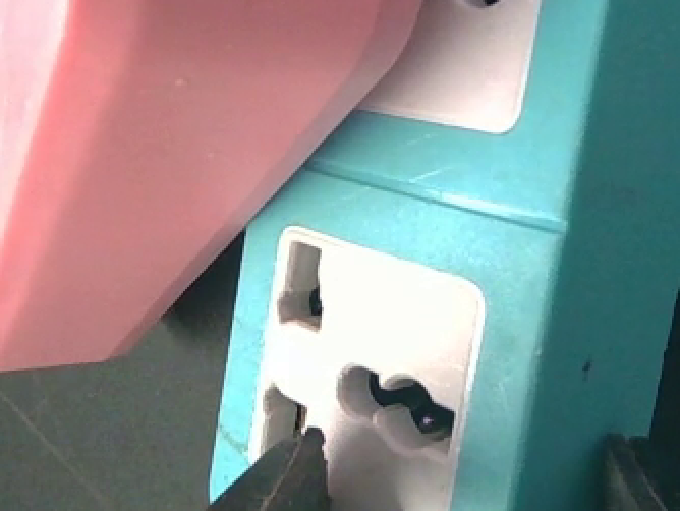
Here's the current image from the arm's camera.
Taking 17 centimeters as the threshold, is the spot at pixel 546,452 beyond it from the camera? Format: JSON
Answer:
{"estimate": false}
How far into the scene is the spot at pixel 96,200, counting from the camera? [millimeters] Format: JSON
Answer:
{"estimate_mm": 85}
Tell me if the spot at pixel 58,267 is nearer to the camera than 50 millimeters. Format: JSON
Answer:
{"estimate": false}
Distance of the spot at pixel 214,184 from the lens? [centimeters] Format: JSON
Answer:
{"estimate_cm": 8.9}
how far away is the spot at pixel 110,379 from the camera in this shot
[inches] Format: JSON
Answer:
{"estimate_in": 7.7}
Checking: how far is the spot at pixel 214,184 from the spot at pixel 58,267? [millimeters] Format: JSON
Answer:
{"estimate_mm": 23}
